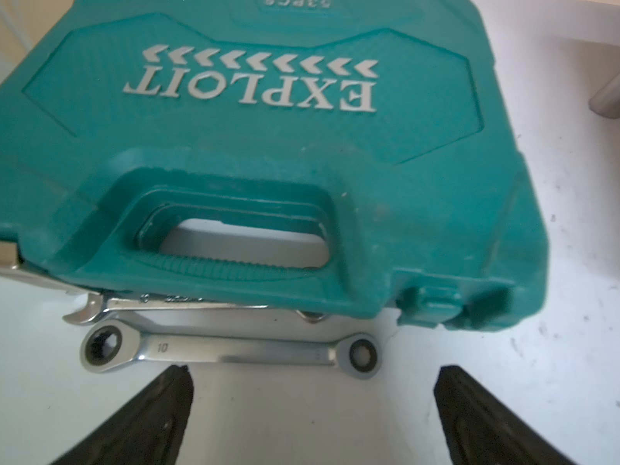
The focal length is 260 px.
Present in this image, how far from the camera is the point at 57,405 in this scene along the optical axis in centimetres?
11.9

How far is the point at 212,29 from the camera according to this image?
139mm

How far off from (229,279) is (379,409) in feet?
0.29

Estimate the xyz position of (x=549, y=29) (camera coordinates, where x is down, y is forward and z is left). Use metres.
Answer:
(-0.181, 0.244, -0.229)

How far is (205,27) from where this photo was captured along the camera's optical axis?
140 millimetres

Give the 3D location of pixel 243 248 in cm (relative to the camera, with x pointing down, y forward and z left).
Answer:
(0.9, 14.8, 3.7)

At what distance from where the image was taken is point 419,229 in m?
0.09

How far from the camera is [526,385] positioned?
122 mm

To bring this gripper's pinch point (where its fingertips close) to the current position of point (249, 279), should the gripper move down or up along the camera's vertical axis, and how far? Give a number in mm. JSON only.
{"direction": "up", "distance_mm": 33}

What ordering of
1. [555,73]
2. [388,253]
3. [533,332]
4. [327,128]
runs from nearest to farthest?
[388,253] < [327,128] < [533,332] < [555,73]

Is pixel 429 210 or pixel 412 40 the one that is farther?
pixel 412 40

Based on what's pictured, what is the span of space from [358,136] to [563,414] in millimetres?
150

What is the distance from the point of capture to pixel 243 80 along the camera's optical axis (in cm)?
12.4

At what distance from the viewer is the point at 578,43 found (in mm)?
234

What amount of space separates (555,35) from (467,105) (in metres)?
0.24

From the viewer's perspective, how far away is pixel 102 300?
13.0cm

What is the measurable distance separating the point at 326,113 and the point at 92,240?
10.6 centimetres

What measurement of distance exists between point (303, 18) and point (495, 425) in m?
0.18

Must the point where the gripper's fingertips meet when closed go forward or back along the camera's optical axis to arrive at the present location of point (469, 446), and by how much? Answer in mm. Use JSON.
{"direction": "back", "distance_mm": 17}

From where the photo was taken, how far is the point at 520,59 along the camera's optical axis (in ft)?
0.73

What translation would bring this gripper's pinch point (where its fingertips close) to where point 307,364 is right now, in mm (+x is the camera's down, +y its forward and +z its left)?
(9, 29, 3)

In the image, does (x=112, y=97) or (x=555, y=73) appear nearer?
(x=112, y=97)

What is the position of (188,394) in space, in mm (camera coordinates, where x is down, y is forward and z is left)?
(56, 97, 45)

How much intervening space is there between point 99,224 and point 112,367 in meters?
0.06

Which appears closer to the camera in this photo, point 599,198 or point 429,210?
point 429,210

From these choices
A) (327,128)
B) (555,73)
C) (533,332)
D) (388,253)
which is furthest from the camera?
(555,73)

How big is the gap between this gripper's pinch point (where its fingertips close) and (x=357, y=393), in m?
0.04
